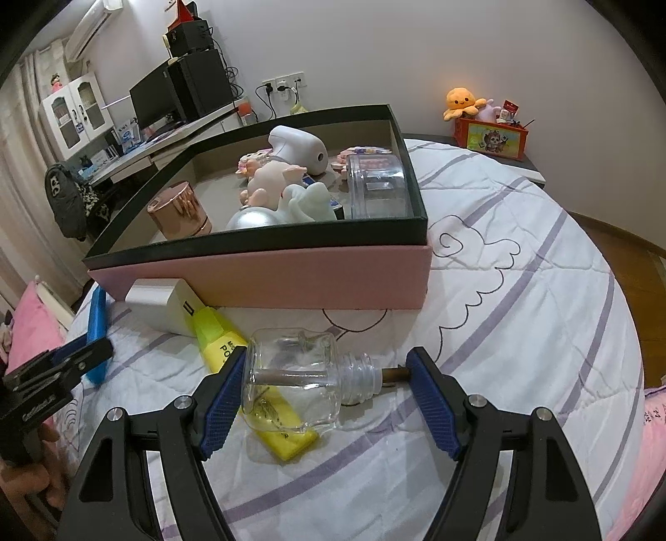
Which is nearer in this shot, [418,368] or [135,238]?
[418,368]

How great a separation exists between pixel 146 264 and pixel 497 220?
0.25 m

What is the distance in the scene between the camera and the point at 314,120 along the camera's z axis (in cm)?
25.7

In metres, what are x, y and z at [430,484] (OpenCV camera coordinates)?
(0.042, 0.082, 0.076)

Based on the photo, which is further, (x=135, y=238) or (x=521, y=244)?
(x=135, y=238)

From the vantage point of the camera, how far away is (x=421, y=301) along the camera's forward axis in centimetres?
12.8

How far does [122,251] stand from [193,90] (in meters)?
1.24

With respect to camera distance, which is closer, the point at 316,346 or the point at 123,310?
the point at 316,346

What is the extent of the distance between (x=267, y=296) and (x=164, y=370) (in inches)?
3.43

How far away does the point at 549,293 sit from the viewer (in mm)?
116

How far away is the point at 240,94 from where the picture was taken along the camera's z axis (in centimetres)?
108.8

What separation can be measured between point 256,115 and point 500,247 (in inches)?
58.68

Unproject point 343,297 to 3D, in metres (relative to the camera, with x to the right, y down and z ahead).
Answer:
(0.008, 0.006, 0.133)

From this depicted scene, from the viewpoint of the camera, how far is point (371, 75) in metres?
0.90

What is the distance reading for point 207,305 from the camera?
0.521 feet

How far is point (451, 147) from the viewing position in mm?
257

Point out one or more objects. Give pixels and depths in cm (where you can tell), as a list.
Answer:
- pink box (291, 275): 12.5 cm
- striped bed quilt (520, 258): 13.7 cm
- yellow highlighter (224, 337): 13.1 cm
- clear glass bottle (299, 379)

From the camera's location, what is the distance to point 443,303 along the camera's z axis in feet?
0.43
